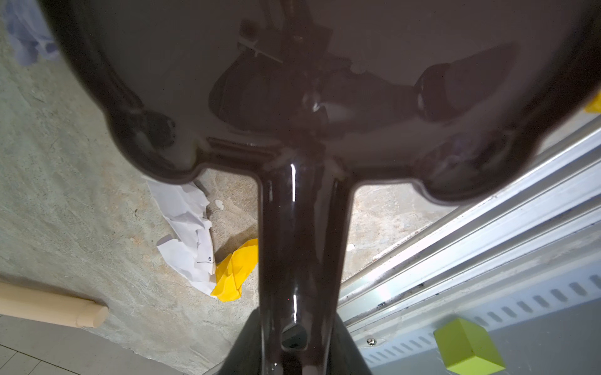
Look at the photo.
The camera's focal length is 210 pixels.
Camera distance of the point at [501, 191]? That's 0.127 meters.
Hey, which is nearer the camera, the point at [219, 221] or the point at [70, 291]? The point at [219, 221] is closer.
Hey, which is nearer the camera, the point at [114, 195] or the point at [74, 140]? I'd say the point at [74, 140].
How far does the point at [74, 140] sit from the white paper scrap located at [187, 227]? The distance is about 0.102 meters.
